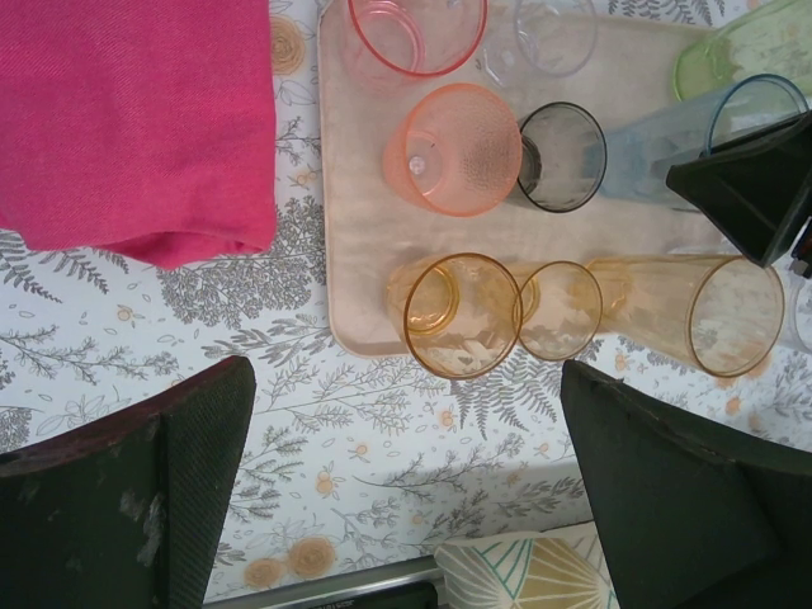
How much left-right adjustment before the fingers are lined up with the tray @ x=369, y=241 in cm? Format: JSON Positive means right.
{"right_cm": -2.8}
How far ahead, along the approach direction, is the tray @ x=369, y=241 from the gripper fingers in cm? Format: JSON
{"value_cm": 20.6}
